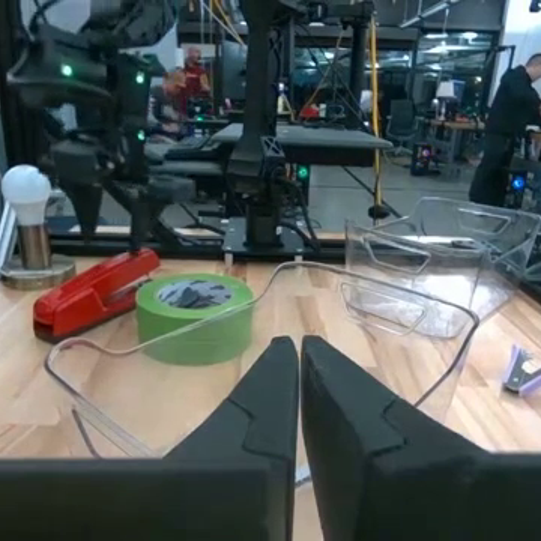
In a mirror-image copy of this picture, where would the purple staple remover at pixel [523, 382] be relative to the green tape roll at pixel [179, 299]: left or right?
left
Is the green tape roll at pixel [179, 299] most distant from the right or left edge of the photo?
right
